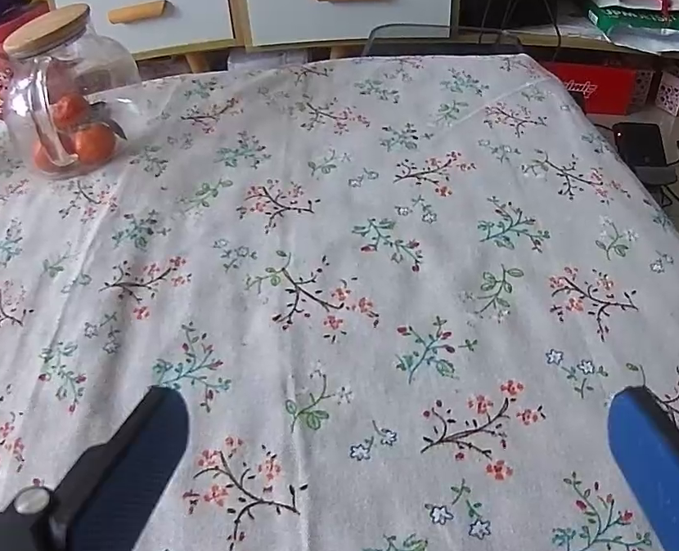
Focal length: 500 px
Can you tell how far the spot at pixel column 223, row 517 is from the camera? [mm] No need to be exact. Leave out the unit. 205
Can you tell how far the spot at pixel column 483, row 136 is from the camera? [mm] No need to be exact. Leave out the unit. 385
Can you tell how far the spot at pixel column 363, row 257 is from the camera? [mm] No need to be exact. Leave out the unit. 307
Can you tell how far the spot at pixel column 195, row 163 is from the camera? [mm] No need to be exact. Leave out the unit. 385
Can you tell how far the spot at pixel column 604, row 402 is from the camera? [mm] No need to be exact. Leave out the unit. 223
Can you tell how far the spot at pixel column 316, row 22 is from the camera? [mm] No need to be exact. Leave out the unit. 808
